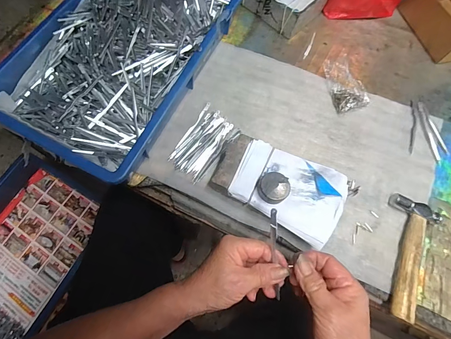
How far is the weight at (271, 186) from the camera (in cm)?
36.5
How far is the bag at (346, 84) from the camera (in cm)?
47.4
